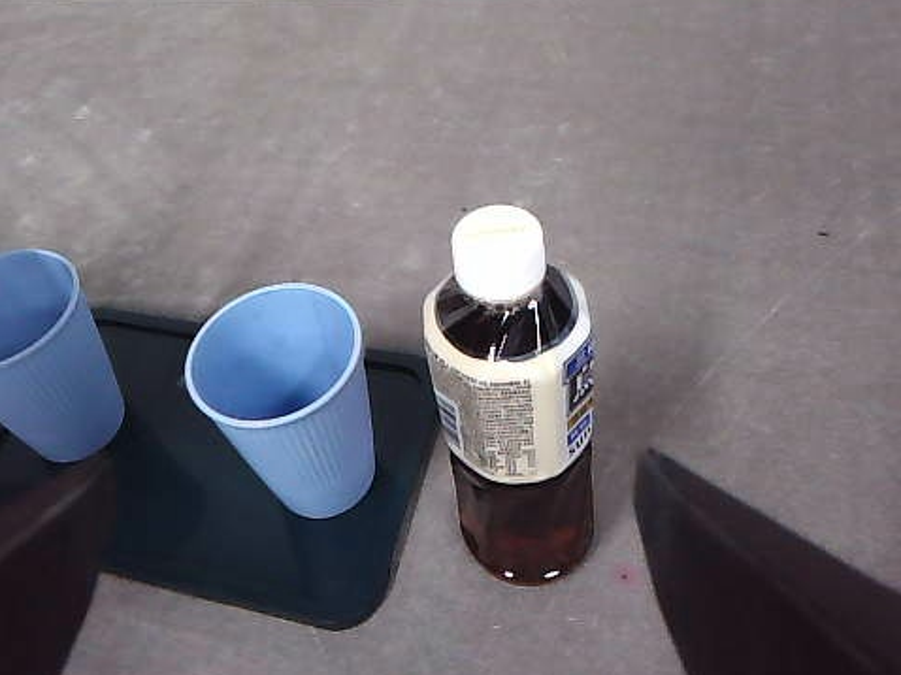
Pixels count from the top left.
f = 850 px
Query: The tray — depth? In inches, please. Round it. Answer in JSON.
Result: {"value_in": 18}
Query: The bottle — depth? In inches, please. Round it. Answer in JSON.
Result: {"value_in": 11}
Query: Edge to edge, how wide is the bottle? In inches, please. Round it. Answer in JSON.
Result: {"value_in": 2}
